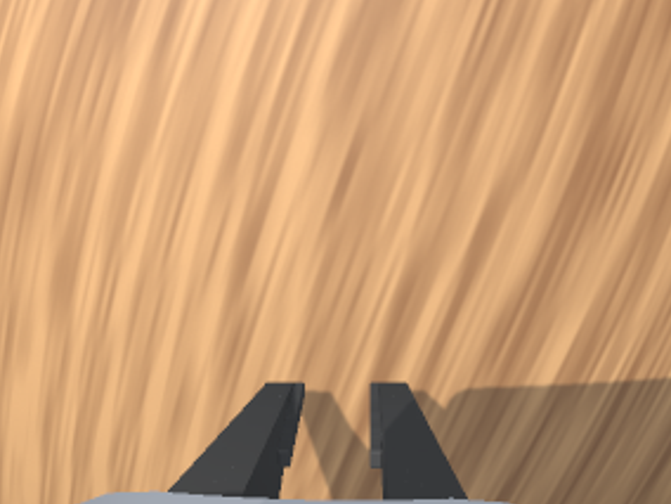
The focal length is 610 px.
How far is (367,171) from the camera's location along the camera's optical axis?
150mm

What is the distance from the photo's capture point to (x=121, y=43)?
14.4 cm

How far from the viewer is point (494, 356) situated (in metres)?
0.16

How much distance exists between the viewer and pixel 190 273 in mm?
159

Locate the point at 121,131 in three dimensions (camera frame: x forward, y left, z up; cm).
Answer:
(15.0, 5.6, 3.1)

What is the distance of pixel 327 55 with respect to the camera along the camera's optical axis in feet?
0.47

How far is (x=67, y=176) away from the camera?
0.15 meters

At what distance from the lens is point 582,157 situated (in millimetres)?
147

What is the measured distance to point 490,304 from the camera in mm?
158

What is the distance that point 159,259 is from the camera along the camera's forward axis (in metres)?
0.16

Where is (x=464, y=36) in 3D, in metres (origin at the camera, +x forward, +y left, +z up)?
(0.141, -0.031, 0.052)

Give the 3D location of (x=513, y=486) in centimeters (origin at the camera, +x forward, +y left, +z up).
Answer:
(17.2, -5.4, -7.2)
